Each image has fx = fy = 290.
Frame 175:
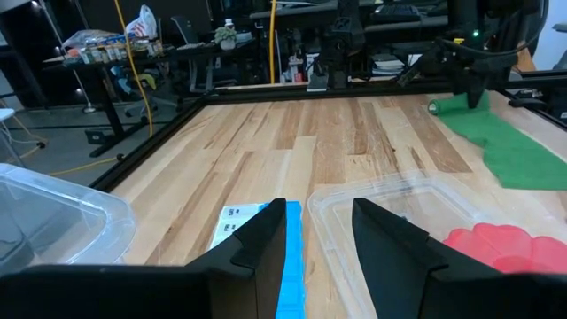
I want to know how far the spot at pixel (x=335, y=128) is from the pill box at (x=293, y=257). Approximately 1.2 feet
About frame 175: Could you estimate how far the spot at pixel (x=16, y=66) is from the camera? Approximately 12.2 feet
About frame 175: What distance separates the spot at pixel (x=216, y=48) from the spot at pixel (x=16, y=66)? Approximately 11.2 feet
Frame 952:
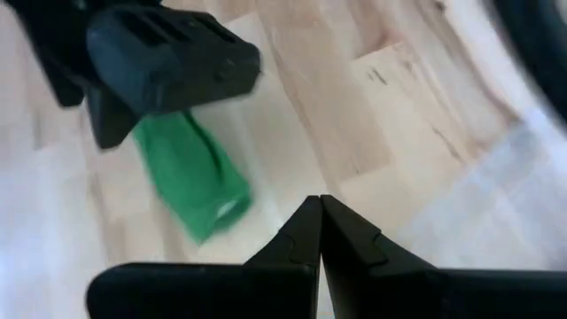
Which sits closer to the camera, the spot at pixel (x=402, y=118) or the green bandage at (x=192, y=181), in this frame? The green bandage at (x=192, y=181)
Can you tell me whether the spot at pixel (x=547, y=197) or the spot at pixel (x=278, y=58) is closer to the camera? The spot at pixel (x=547, y=197)
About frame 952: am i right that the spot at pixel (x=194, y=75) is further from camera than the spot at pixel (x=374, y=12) No
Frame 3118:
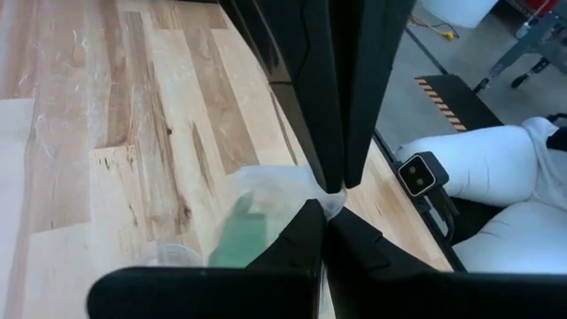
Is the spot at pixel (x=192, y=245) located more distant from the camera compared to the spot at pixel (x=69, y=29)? No
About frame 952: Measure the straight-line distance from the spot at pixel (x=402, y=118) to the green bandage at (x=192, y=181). Approximately 0.5 feet
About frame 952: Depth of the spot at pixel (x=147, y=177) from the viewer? Approximately 0.7 feet
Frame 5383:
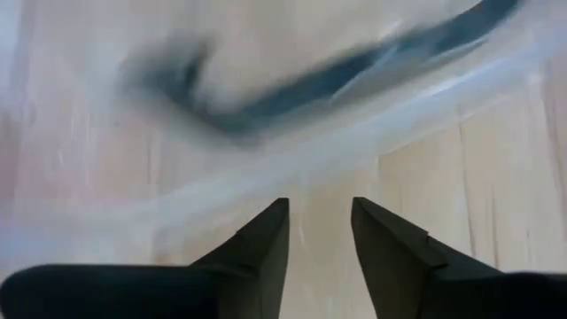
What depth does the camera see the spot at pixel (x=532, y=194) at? Approximately 0.5 feet
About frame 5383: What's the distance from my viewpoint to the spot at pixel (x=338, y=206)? Approximately 0.5 feet
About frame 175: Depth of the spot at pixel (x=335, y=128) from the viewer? Approximately 1.9 feet
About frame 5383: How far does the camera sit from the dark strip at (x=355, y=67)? Approximately 0.6 feet
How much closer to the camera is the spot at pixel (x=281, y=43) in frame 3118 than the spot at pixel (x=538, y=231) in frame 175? 0.7 feet
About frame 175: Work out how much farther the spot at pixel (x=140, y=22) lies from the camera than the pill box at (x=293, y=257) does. Approximately 8.4 feet
